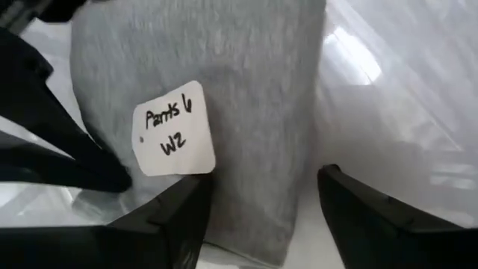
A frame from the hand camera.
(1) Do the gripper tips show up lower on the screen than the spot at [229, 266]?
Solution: No.
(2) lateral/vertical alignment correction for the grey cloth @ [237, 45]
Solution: Before approaching the grey cloth, the arm must first move 12 millimeters to the left and 56 millimeters up.
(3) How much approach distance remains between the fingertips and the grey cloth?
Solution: Moving straight along its axis, the tool tip reaches the level of the grey cloth after 18 millimeters.
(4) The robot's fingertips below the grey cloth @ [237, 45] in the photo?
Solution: Yes.
